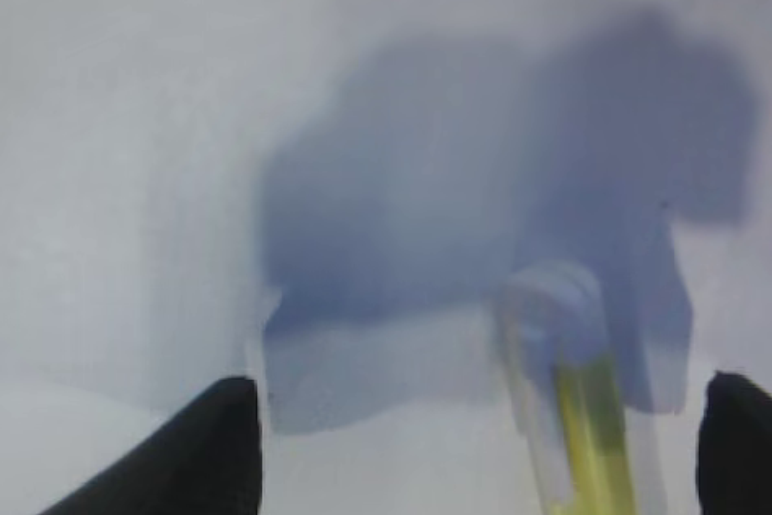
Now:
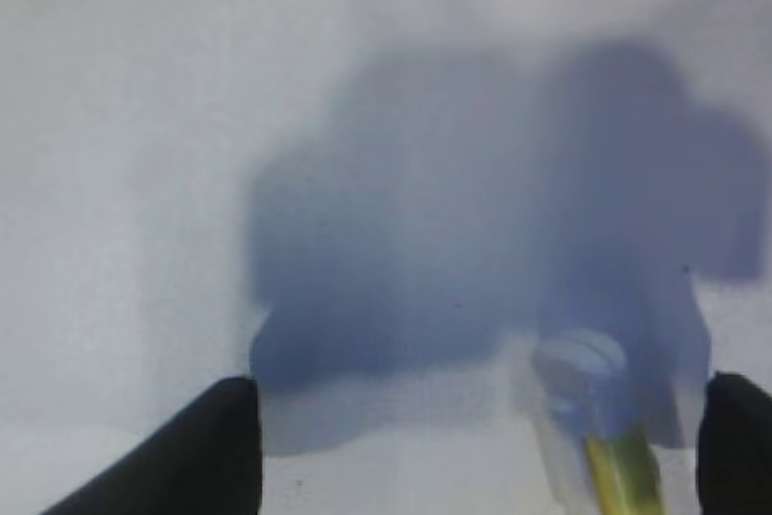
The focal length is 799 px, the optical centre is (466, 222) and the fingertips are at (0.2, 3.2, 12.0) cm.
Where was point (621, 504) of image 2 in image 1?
[586, 440]
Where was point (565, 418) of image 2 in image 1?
[535, 346]
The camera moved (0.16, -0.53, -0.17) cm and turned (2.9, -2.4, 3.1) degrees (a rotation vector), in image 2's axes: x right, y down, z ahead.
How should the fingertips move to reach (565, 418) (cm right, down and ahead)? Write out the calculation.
Same point in image 1: (535, 346)
Lens distortion: small
Without the rotation = (535, 346) rotated by (-2.9, 2.4, -3.1) degrees = (577, 384)
Parallax in y = 384 − 418 = -34 px
Pixels from centre = 384 − 222 = 162 px
Depth = (focal length × move down − pixels from centre × move ahead) / parallax = (799 × (-0.53) − 162 × (-0.17)) / (-34) = (-423.47 − (-27.54)) / (-34) = -395.93 / (-34) = 11.6 cm
Right of the camera = (x − centre x) × depth / focal length = (565 − 466) × 11.6 / 799 = 1.4 cm
Down from the camera = (y − centre y) × depth / focal length = (418 − 222) × 11.6 / 799 = 2.8 cm
From the fingertips = (right, down, depth) − fingertips = (1.4, 2.8, 11.6) − (0.2, 3.2, 12.0) = (1.2, -0.4, -0.4) cm
Between the fingers? yes
